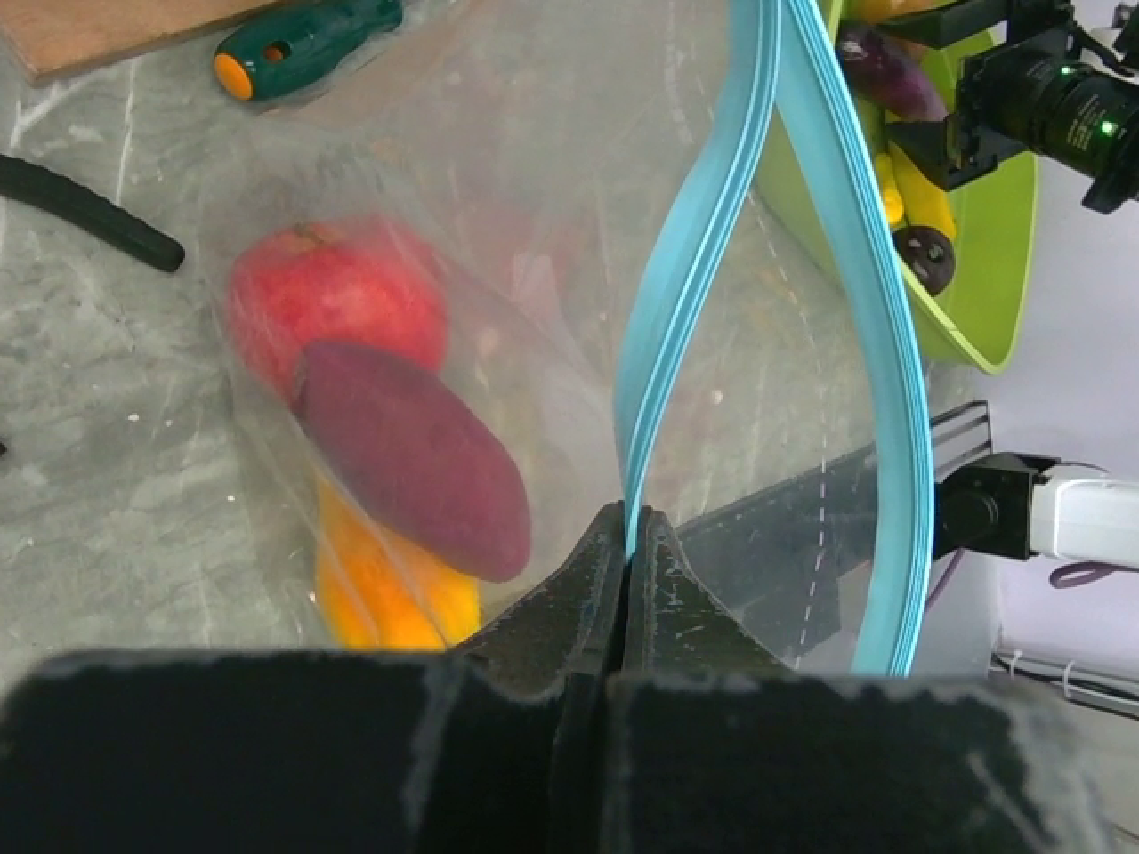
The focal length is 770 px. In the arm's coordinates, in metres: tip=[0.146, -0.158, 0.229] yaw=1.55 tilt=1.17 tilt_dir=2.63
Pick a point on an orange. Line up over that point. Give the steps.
Orange: pixel (379, 596)
Spot straight below the gripper: (234, 495)
Error right in the picture: about 0.038 m
Error up in the picture: about -0.038 m
Picture right, in the arm's axes = (cos(yaw), sin(yaw)) = (cos(1.55), sin(1.55)) = (0.021, 1.000)
Picture up, in the arm's axes = (-sin(yaw), cos(yaw)) = (-1.000, 0.021)
Move = error right * picture right + error up * picture up = 0.038 * (0.021, 1.000) + (-0.038) * (-1.000, 0.021) = (0.039, 0.037) m
Target = tip + move = (0.146, -0.158) + (0.039, 0.037) = (0.185, -0.121) m
Distance to move = sqrt(0.039^2 + 0.037^2) = 0.054 m
Lined up before the move (within 0.02 m)? 0.054 >= 0.02, so no
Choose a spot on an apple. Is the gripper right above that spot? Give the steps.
Apple: pixel (337, 294)
Spot straight below the gripper: (234, 495)
Error right in the picture: about 0.011 m
Error up in the picture: about 0.072 m
Picture right, in the arm's axes = (cos(yaw), sin(yaw)) = (cos(1.55), sin(1.55)) = (0.021, 1.000)
Picture up, in the arm's axes = (-sin(yaw), cos(yaw)) = (-1.000, 0.021)
Move = error right * picture right + error up * picture up = 0.011 * (0.021, 1.000) + 0.072 * (-1.000, 0.021) = (-0.072, 0.013) m
Target = tip + move = (0.146, -0.158) + (-0.072, 0.013) = (0.074, -0.145) m
Distance to move = sqrt((-0.072)^2 + 0.013^2) = 0.073 m
Lined up (within 0.02 m)? 0.073 >= 0.02, so no
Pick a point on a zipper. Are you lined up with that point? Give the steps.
Zipper: pixel (684, 287)
Spot straight below the gripper: (234, 495)
Error right in the picture: about -0.021 m (measured in the arm's xy plane; from this camera angle, the point appears right of the landing spot)
Error up in the picture: about 0.038 m
Picture right, in the arm's axes = (cos(yaw), sin(yaw)) = (cos(1.55), sin(1.55)) = (0.021, 1.000)
Picture up, in the arm's axes = (-sin(yaw), cos(yaw)) = (-1.000, 0.021)
Move = error right * picture right + error up * picture up = -0.021 * (0.021, 1.000) + 0.038 * (-1.000, 0.021) = (-0.038, -0.020) m
Target = tip + move = (0.146, -0.158) + (-0.038, -0.020) = (0.108, -0.178) m
Distance to move = sqrt((-0.038)^2 + (-0.020)^2) = 0.043 m
Lined up (within 0.02 m)? 0.043 >= 0.02, so no
